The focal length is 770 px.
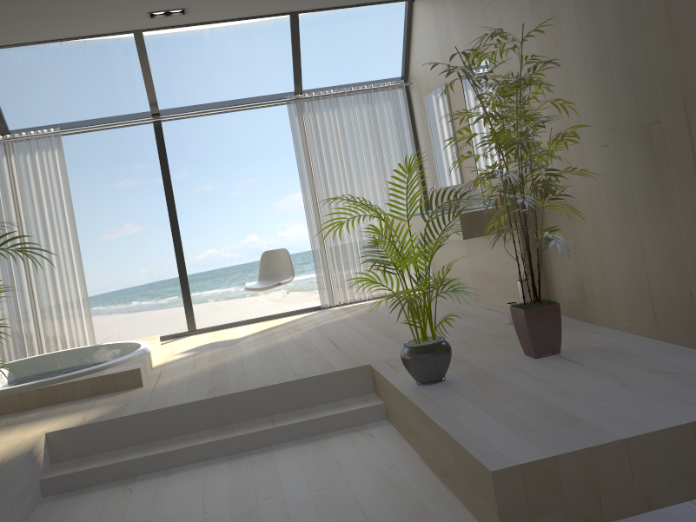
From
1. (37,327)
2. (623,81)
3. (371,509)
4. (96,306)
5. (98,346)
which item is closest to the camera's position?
(371,509)

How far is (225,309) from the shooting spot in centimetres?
1763

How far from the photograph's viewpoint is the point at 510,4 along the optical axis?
16.1 ft

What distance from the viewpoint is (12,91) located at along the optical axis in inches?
631

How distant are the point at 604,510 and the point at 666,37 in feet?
6.73

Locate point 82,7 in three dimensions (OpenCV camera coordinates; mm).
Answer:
(-1992, -1900, 5693)

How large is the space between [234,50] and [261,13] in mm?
11207

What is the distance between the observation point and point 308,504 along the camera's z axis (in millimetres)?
3324

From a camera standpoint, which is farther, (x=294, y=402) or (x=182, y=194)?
(x=182, y=194)

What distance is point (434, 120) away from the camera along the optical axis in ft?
22.8

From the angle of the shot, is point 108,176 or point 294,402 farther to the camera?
point 108,176

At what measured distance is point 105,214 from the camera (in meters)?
16.9

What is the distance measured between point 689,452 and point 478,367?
4.74 ft

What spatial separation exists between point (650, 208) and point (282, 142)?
14336 millimetres

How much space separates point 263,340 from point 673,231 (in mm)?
3577

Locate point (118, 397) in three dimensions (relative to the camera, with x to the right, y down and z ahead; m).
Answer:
(-1.45, 0.85, 4.98)

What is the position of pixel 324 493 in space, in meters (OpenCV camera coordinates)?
(-0.10, 1.00, 3.41)

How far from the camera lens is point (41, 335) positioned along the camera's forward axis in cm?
706

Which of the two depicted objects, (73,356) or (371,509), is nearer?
(371,509)

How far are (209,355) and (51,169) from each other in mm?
2469

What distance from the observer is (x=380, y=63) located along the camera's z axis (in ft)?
57.0

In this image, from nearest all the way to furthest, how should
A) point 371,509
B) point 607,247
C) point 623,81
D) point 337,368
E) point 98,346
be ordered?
point 371,509, point 623,81, point 607,247, point 337,368, point 98,346

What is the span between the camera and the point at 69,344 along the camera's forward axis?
712cm
